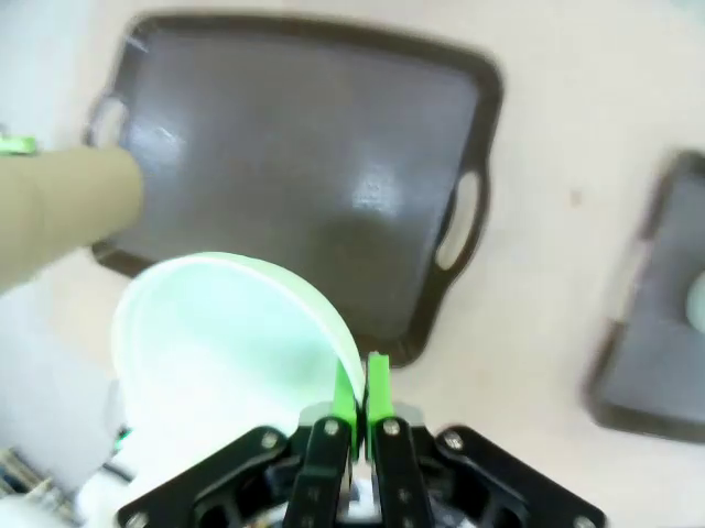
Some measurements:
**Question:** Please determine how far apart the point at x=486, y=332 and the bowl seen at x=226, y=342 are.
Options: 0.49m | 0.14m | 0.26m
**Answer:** 0.26m

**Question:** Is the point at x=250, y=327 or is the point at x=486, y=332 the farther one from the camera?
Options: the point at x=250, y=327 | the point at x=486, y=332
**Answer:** the point at x=486, y=332

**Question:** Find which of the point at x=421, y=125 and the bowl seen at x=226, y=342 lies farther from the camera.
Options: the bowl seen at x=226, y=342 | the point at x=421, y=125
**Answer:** the point at x=421, y=125

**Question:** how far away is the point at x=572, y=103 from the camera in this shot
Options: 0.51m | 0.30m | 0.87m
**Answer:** 0.30m

